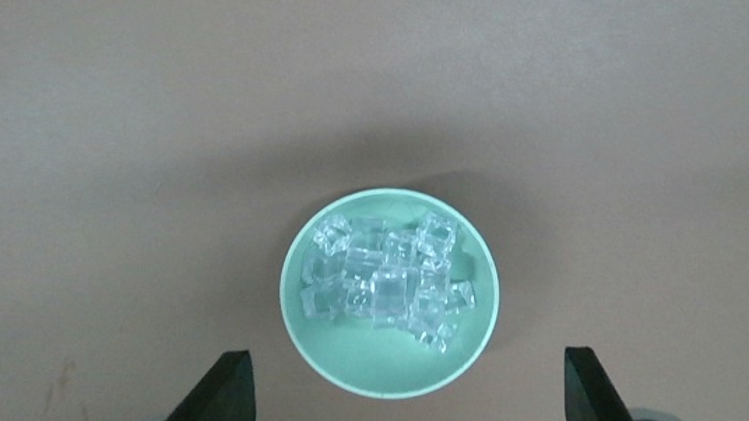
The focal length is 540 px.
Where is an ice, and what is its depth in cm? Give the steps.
Location: (334, 231)
Edge pixels: (320, 249), (347, 222)
Size in pixels = sqrt((347 - 320)^2 + (249 - 222)^2) = 38 px
True size: about 2.4 cm
Depth = focal length * true size / size in pixels = 540 * 2.4 / 38 = 34.1 cm
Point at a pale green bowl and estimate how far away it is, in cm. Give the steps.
Location: (372, 362)
Edge pixels: (280, 293), (498, 293)
Size in pixels = 498 - 280 = 218 px
True size: about 13.3 cm
Depth = focal length * true size / size in pixels = 540 * 13.3 / 218 = 32.9 cm
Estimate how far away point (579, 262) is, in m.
0.384
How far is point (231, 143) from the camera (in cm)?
37.2
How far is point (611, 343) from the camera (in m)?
0.393
